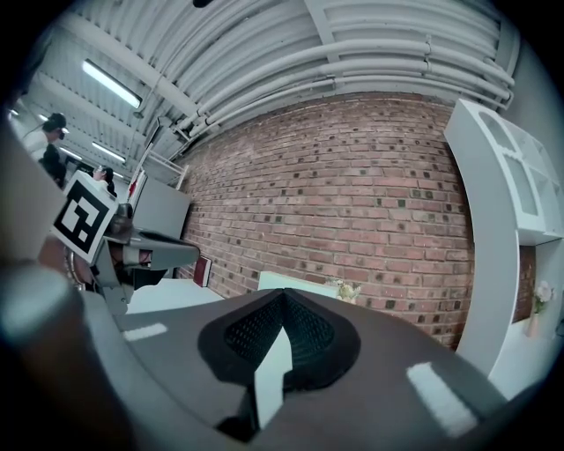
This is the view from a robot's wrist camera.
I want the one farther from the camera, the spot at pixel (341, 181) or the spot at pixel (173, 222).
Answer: The spot at pixel (173, 222)
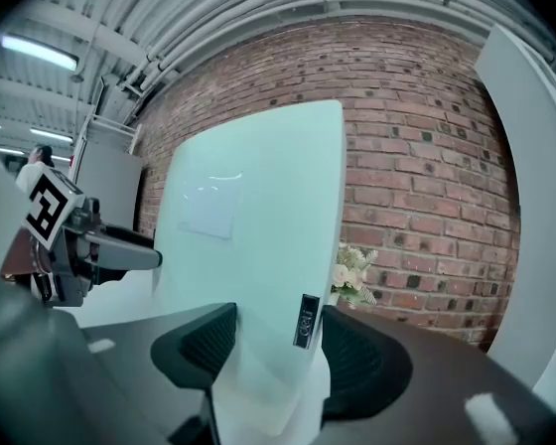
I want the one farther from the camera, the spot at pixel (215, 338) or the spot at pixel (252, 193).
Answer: The spot at pixel (252, 193)
